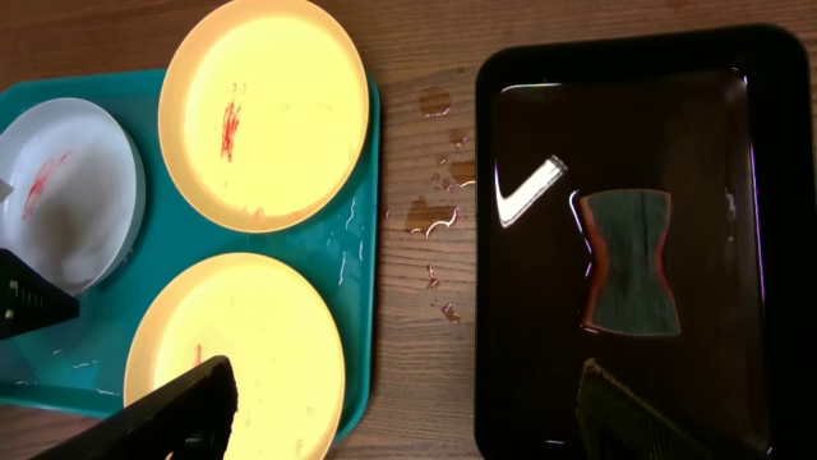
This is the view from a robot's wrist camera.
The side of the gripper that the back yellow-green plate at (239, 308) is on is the left.
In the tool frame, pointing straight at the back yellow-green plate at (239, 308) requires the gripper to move down.
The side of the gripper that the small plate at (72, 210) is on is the left.
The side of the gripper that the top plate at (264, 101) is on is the left.
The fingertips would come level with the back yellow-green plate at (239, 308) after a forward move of 0.20 meters.
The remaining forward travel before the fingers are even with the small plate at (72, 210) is 0.29 meters.
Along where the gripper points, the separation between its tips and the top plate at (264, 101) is 0.28 meters.
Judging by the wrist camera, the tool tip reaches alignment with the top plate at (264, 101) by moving up.
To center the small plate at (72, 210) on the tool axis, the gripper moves 0.32 meters to the left and 0.08 meters down.
